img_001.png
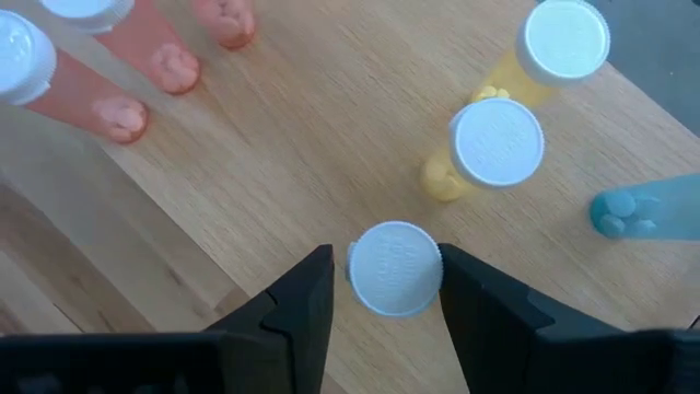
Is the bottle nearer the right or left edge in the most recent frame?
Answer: left
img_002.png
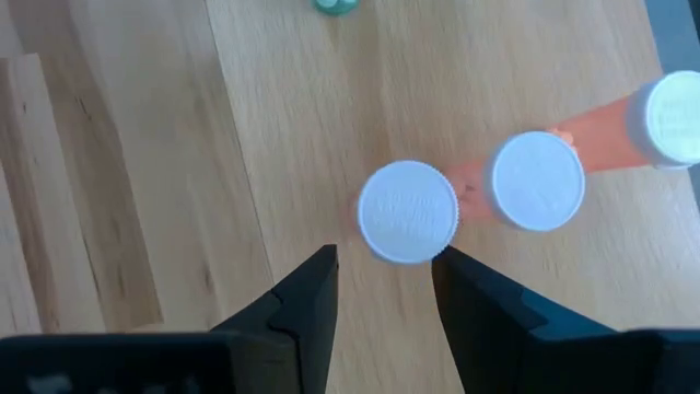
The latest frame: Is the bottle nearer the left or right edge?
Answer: right
